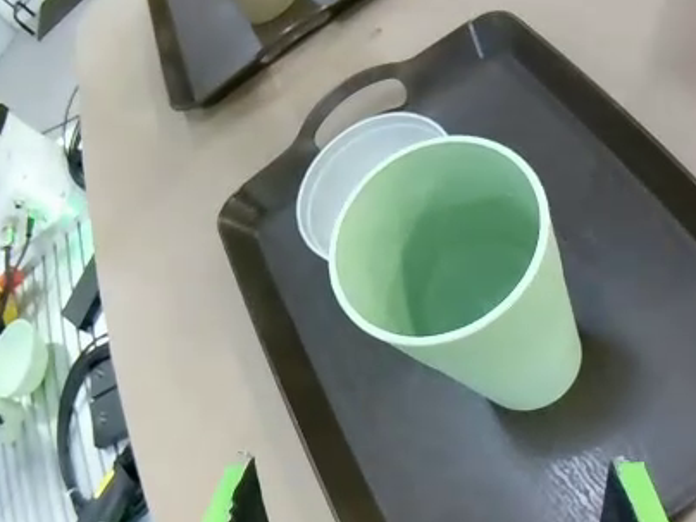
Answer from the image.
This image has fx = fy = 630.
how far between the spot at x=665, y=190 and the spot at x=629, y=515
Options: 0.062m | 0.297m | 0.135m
0.297m

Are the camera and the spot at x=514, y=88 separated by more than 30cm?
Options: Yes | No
Yes

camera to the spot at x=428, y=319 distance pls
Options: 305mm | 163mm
305mm

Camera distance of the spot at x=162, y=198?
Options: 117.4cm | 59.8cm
59.8cm

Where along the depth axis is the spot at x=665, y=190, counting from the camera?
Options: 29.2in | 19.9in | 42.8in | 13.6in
13.6in

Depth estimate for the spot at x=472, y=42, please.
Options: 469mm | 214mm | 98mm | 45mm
469mm

